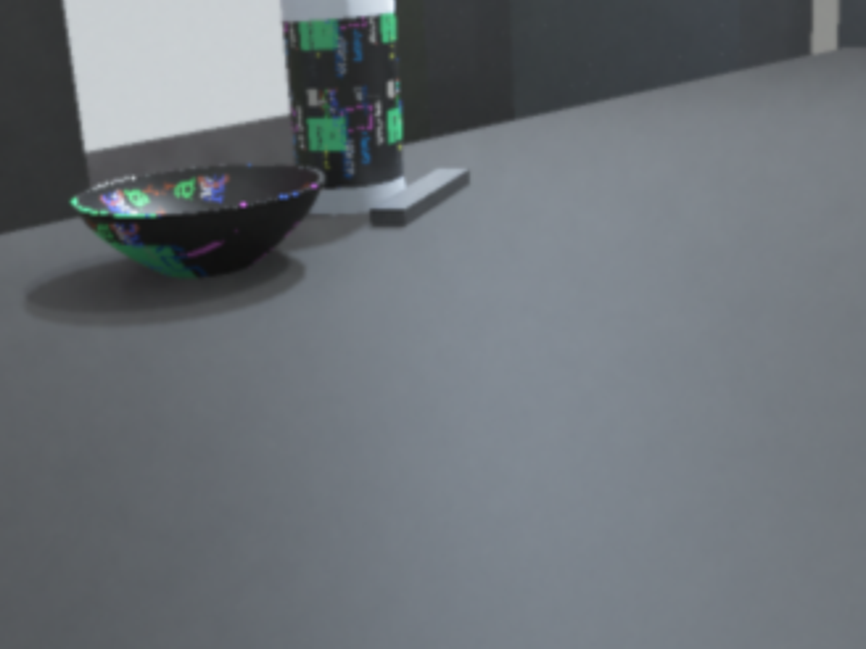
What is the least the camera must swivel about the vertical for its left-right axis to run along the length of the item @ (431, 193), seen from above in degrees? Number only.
71

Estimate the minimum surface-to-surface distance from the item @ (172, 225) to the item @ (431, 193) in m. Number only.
0.051

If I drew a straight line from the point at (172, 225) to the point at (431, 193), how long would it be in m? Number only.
0.204

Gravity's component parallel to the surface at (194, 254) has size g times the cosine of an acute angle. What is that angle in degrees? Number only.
48

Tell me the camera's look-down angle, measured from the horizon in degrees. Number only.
17

